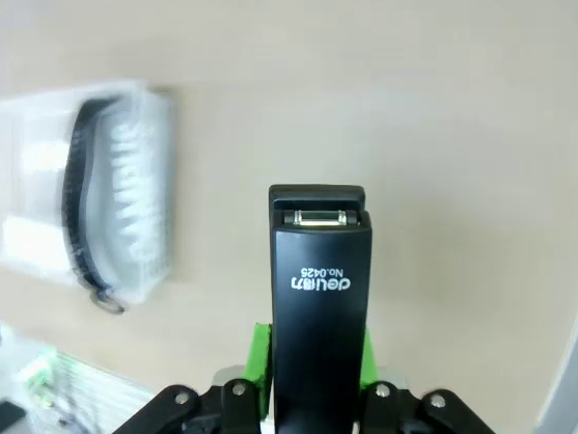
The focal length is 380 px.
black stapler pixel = (319, 310)
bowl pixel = Not in view
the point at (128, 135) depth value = 34.7 centimeters
